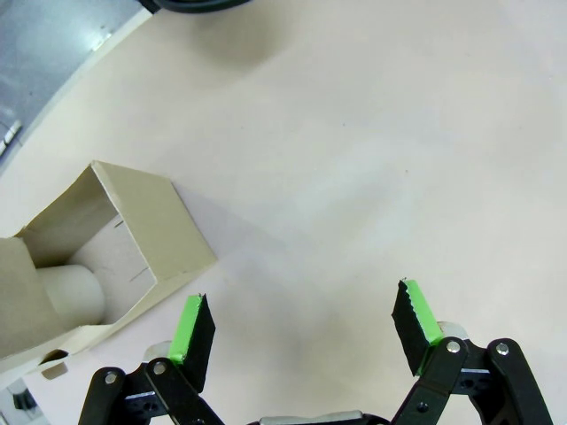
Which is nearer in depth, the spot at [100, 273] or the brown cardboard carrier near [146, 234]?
brown cardboard carrier near [146, 234]
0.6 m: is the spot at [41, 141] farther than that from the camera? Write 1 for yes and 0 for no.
0
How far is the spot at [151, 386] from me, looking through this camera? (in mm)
85
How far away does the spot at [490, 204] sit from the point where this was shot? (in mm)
217
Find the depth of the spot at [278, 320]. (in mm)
237
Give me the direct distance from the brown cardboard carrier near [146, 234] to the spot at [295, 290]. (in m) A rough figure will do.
0.12
